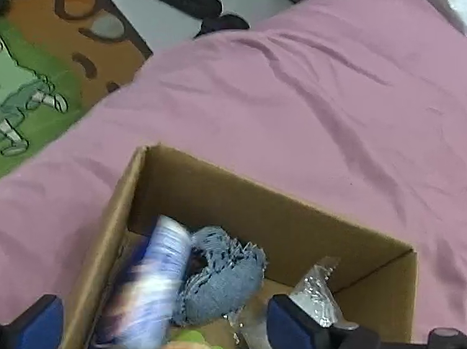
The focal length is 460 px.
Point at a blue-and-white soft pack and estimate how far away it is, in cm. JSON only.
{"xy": [150, 288], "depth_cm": 20.4}
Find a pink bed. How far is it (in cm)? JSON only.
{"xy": [358, 103], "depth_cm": 38.2}
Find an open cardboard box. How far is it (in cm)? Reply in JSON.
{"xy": [302, 208], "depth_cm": 21.0}
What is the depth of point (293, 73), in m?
0.370
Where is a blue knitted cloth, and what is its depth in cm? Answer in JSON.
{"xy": [221, 276], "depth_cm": 23.6}
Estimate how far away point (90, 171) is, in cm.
28.3
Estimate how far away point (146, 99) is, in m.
0.335
